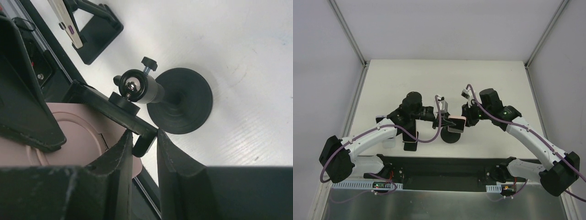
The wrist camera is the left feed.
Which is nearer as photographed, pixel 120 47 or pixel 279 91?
pixel 279 91

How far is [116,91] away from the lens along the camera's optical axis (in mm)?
363

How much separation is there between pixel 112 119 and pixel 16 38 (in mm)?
77

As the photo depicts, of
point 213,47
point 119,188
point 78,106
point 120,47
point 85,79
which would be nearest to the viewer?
point 119,188

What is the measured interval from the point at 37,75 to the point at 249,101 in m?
0.451

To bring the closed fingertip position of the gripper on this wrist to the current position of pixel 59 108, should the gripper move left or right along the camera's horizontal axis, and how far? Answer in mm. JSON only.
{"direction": "left", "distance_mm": 56}

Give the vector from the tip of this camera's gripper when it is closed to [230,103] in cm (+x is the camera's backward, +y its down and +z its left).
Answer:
(-13.4, -3.1, -13.4)

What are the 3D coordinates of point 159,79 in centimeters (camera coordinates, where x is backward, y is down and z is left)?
(-31.3, -5.7, -2.1)

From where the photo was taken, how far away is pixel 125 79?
143 millimetres

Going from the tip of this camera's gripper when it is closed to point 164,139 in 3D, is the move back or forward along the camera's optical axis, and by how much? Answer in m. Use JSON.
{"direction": "back", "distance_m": 0.032}

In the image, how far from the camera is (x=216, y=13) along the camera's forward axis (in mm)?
287

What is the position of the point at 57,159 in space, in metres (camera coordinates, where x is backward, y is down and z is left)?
(-0.100, 0.026, 0.051)

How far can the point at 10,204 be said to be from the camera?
3.0 cm

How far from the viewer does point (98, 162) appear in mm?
84

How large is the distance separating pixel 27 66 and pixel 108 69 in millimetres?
272

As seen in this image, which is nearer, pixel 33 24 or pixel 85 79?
pixel 85 79

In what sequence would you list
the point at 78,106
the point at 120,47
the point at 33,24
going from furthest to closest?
the point at 33,24, the point at 120,47, the point at 78,106

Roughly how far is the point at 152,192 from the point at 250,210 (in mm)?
341

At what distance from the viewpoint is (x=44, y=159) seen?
0.308 feet

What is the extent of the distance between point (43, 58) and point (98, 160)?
1.423 feet

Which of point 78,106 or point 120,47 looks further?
point 120,47

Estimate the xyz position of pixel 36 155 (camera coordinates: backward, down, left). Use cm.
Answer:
(-9.3, 2.3, 5.8)

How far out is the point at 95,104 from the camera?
5.42 inches

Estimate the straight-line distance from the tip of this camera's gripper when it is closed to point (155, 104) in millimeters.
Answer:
174

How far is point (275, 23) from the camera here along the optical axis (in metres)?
0.258

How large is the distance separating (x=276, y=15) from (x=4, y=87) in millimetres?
335

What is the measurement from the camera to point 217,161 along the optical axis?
0.292 metres
